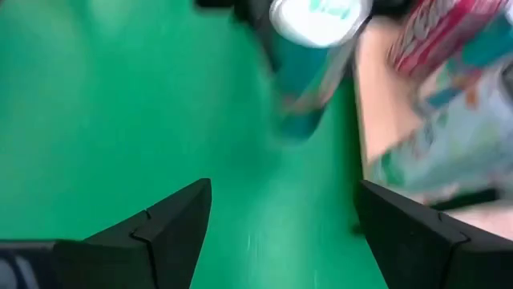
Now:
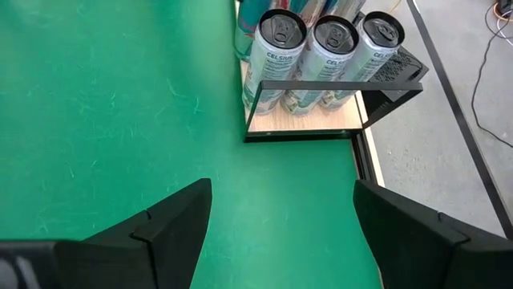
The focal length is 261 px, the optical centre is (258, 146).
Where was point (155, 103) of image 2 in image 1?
[240, 157]
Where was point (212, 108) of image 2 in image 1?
[313, 176]
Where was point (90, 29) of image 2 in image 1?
[175, 51]
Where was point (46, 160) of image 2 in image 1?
[87, 216]
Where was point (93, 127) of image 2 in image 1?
[157, 177]
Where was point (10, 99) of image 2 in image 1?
[66, 124]
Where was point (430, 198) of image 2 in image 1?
out of view
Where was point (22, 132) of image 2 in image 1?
[68, 169]
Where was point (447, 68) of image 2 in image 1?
out of view
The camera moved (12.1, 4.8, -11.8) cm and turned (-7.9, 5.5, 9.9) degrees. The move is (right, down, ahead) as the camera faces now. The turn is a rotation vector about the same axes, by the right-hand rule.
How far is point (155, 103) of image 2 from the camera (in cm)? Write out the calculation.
Same point in image 1: (240, 157)
Lens distortion: small
Corrected for the turn = (240, 157) rotated by (7.9, -5.5, -9.9) degrees = (214, 126)
Shift in x = 214 - 155 = 59 px
Pixels from centre = 214 - 258 = -44 px
Depth = (focal length * move right - pixels from centre * move ahead) / shift = (261 * 12.1 - (-44) * (-11.8)) / 59 = (3158.1 - 519.2) / 59 = 2638.9 / 59 = 44.7 cm
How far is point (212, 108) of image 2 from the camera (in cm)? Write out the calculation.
Same point in image 1: (313, 176)
Lens distortion: small
Corrected for the turn = (313, 176) rotated by (7.9, -5.5, -9.9) degrees = (288, 132)
Shift in x = 288 - 212 = 76 px
Pixels from centre = 288 - 258 = 30 px
Depth = (focal length * move right - pixels from centre * move ahead) / shift = (261 * 12.1 - 30 * (-11.8)) / 76 = (3158.1 - (-354)) / 76 = 3512.1 / 76 = 46.2 cm
